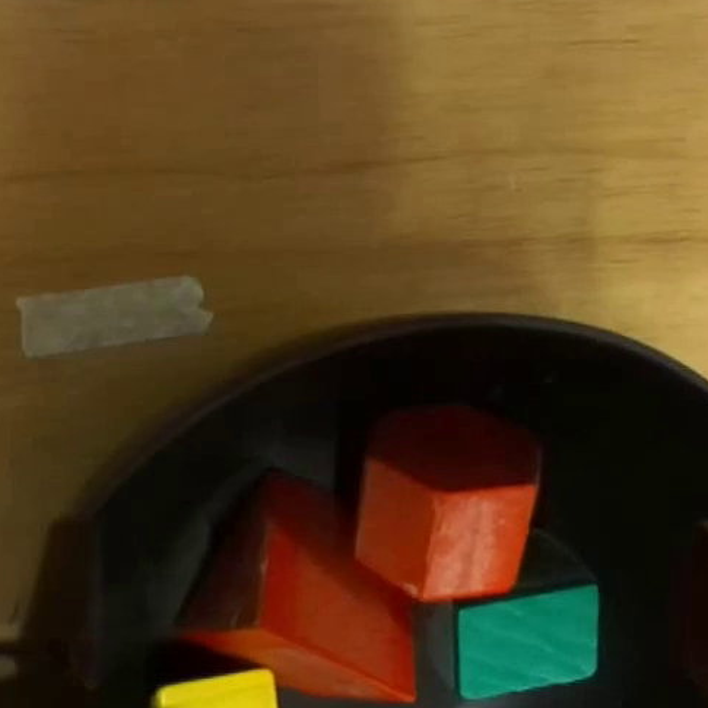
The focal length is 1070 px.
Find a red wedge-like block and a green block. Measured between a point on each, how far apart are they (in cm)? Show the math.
Red wedge-like block: pixel (324, 602), depth ≈ 22.4 cm
Green block: pixel (526, 641), depth ≈ 23.3 cm
Gap across the image ≈ 4.6 cm
Depth gap = 23.3 − 22.4 = 0.9 cm
Total distance = √(gap across the image² + depth gap²) = √(4.6² + 0.9²) = 4.7 cm
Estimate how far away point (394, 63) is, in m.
0.23
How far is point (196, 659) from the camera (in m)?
0.24
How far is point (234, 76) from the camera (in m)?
0.22
